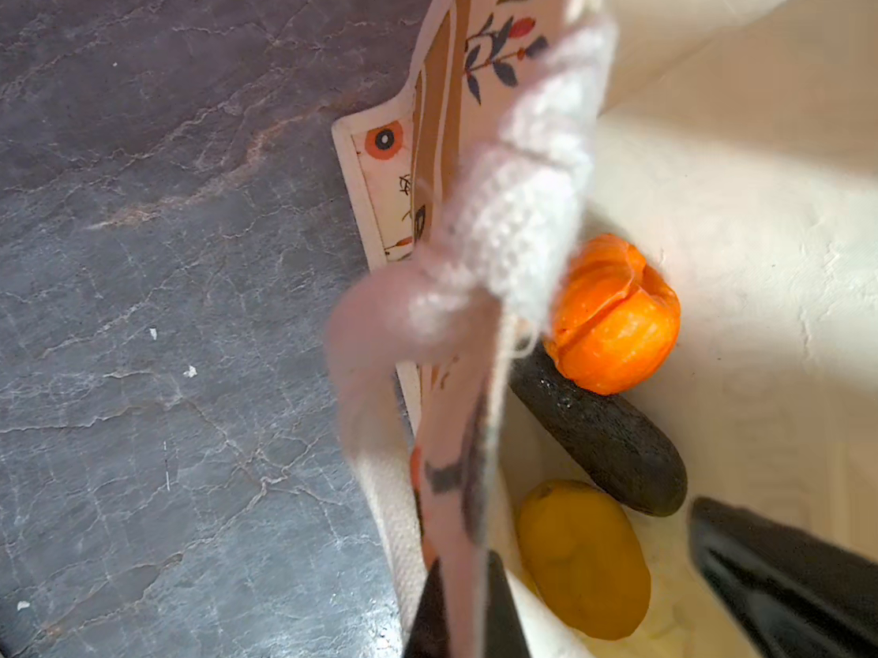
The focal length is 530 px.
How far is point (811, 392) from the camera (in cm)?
24.8
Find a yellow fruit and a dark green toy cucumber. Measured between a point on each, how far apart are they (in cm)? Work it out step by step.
Yellow fruit: at (583, 555), depth ≈ 27.6 cm
Dark green toy cucumber: at (609, 437), depth ≈ 27.3 cm
Offset in the image plane ≈ 5.9 cm
Depth offset = 27.6 - 27.3 = 0.3 cm
Straight-line distance = sqrt(offset in the image plane^2 + depth offset^2) = sqrt(5.9^2 + 0.3^2) = 5.9 cm
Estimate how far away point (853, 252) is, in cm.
22.4
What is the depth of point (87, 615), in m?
0.28
